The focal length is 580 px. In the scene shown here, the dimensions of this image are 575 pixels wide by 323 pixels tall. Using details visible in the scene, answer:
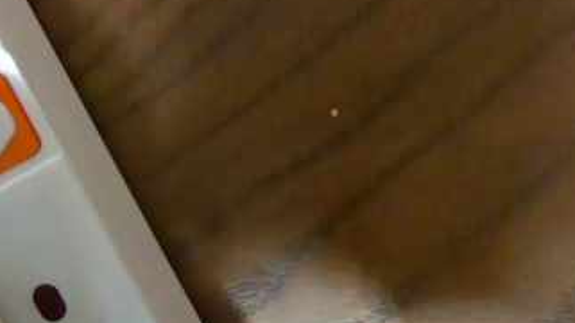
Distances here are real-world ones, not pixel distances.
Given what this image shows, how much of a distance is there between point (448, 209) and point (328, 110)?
0.092 feet

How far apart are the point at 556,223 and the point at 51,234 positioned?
0.09m

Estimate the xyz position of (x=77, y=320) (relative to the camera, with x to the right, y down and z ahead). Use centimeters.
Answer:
(-3.6, 2.7, 9.6)

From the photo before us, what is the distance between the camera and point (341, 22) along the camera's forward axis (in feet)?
0.35

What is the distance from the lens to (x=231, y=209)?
0.11m

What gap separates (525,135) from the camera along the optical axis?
105 mm

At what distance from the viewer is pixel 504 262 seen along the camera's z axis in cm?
10.8

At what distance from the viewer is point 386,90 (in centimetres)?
10.7

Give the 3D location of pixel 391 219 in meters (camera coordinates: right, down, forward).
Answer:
(0.019, 0.011, 0.110)

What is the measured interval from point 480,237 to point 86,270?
0.07 meters

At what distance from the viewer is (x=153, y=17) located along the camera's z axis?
110 millimetres

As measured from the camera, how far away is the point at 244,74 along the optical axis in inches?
4.32

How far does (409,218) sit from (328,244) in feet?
0.05

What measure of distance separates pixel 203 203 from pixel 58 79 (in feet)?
0.12

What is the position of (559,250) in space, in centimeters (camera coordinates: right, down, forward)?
(4.7, 1.6, 10.7)

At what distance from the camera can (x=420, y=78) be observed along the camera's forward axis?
0.11 meters

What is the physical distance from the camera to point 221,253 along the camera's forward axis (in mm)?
115

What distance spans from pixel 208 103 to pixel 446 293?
0.06 m
